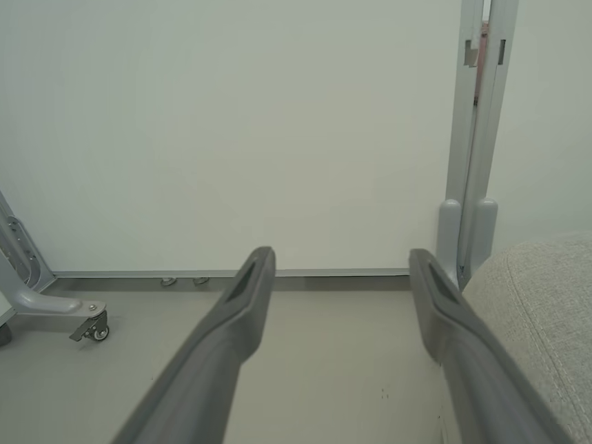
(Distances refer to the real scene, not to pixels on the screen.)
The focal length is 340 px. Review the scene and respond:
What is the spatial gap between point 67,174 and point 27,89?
0.553 feet

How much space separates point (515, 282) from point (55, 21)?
0.80 meters

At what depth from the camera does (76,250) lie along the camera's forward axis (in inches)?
34.38

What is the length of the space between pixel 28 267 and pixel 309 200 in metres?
0.74

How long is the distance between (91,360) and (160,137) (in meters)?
0.49

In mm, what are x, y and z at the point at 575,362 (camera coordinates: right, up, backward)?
(177, -89, -187)

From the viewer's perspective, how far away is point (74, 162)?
75.3 centimetres

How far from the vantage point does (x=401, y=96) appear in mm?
565

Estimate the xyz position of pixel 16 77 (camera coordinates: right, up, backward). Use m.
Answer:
(-0.523, 0.269, -0.689)

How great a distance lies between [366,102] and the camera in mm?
581

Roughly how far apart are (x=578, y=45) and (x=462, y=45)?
0.17 metres

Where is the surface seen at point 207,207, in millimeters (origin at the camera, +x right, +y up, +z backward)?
(-183, 30, -737)

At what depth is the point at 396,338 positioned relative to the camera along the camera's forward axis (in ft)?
2.13

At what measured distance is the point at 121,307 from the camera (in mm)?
886

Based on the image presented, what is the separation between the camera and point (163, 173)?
2.364 ft

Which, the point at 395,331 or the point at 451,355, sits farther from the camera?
the point at 395,331

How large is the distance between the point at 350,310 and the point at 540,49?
0.58m

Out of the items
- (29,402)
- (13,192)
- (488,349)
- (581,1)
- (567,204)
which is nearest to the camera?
(488,349)

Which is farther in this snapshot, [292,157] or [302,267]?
[302,267]

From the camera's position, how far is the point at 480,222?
2.008ft

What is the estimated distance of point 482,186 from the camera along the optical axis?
596mm

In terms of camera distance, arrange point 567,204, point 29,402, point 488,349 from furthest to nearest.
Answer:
point 29,402, point 567,204, point 488,349
